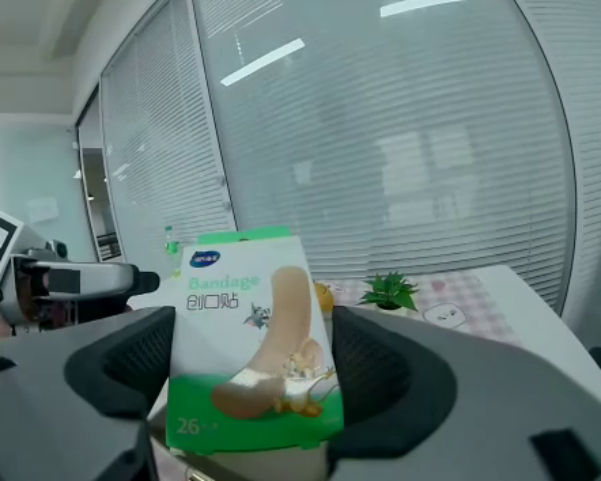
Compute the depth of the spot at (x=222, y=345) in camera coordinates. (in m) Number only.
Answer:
0.081
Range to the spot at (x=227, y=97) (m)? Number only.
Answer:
0.582
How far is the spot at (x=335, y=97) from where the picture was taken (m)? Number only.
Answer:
0.491
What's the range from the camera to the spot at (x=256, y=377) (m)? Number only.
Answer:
0.075
